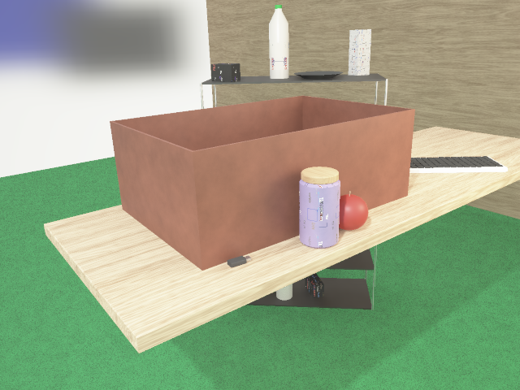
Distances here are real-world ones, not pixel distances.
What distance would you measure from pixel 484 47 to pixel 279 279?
120.67 inches

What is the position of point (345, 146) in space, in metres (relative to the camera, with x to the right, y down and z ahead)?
(0.183, -0.103, 0.943)

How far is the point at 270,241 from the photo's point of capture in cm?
88.1

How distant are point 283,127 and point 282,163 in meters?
0.516

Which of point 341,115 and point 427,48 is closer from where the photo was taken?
point 341,115

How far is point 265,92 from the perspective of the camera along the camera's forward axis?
5129 mm

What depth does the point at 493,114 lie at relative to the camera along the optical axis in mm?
3193

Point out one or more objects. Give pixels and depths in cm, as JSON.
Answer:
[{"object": "plug", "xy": [238, 261], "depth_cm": 80.8}]

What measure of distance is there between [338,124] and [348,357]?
1317mm

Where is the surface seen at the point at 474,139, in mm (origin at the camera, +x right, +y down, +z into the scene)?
(821, -213, 1692)

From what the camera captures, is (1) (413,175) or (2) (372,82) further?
(2) (372,82)

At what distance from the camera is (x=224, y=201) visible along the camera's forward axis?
2.588 ft

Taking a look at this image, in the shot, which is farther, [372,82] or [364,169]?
[372,82]

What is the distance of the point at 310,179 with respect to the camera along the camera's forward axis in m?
0.822

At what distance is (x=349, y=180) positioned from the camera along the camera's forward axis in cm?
98.0

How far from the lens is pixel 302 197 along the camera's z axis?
84.6 cm

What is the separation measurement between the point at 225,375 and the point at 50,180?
343.2 centimetres

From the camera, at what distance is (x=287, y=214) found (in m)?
0.890
